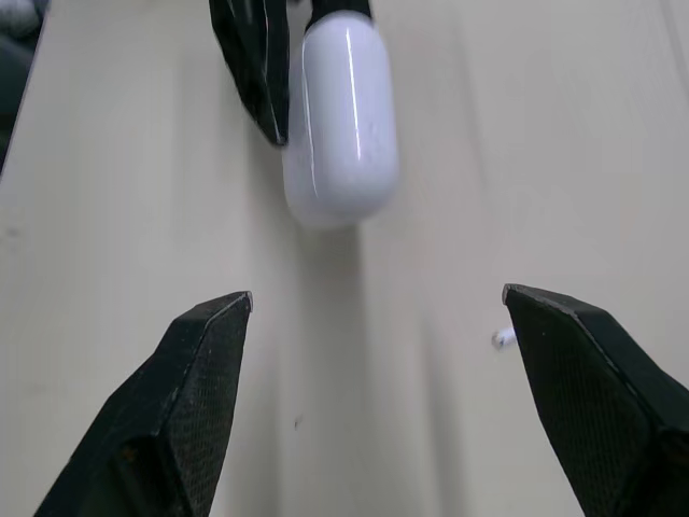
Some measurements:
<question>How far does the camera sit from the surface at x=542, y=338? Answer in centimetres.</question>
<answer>8.5 cm.</answer>
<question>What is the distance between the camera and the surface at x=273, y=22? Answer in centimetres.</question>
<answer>11.3 cm.</answer>
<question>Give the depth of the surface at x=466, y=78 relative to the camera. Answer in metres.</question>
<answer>0.250 m.</answer>
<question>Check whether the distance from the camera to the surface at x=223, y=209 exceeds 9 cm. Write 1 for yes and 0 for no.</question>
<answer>1</answer>
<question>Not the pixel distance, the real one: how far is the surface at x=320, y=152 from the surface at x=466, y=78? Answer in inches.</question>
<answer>7.0 in.</answer>
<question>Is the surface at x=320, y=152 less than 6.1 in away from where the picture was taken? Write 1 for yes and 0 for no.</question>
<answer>1</answer>
